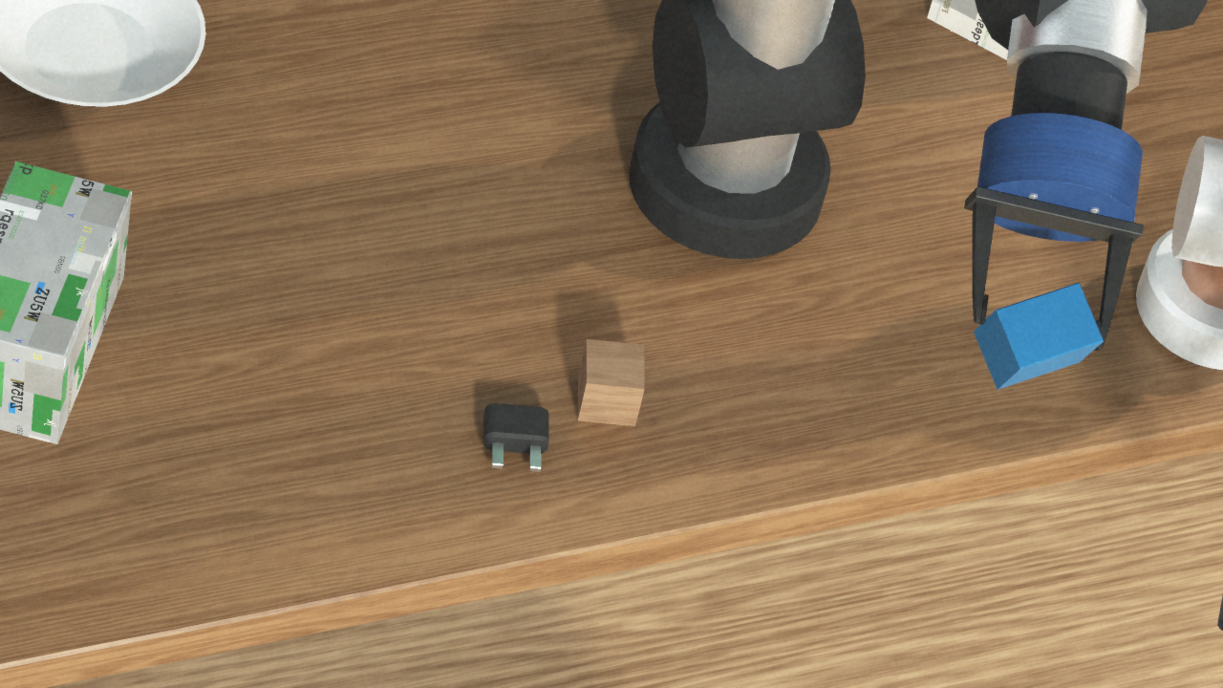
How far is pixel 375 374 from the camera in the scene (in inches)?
92.24

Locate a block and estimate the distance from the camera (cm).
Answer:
(611, 382), 232.1 cm

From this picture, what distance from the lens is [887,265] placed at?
8.089 feet

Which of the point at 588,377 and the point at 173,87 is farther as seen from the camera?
the point at 173,87

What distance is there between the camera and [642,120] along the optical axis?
247.1 cm

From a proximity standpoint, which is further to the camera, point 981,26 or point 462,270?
point 981,26

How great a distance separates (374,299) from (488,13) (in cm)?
26.4

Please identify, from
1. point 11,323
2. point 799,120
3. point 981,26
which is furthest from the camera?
point 981,26

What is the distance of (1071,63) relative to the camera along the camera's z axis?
209.2 cm

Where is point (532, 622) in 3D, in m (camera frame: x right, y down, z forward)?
(-0.060, 0.211, 3.012)

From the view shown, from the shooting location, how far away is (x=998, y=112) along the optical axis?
257.1 centimetres

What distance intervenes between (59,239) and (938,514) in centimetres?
106.3

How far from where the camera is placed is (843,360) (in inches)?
94.78

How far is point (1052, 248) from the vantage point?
2.497m

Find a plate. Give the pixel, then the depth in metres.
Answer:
[99, 48], 2.478 metres

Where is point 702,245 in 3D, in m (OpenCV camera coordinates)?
(0.056, -0.060, 2.438)

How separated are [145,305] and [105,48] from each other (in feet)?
0.688

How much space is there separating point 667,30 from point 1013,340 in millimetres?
432

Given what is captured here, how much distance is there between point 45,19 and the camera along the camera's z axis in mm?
2487
